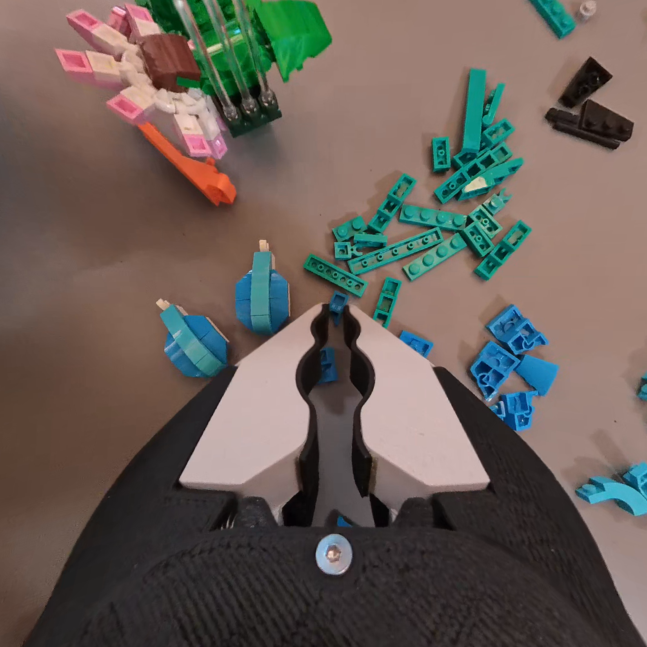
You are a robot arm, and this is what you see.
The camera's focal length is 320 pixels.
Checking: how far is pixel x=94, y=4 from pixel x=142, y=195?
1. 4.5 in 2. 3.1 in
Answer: 1
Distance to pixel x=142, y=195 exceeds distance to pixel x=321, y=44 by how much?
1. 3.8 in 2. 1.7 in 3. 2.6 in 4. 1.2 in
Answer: 2
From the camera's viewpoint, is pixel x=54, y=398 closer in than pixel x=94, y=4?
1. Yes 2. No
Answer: 1
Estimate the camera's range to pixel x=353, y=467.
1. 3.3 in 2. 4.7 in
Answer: 1
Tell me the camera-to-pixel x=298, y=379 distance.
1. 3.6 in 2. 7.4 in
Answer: 1
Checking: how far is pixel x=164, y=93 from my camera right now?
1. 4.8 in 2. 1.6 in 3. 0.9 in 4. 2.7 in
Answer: 1
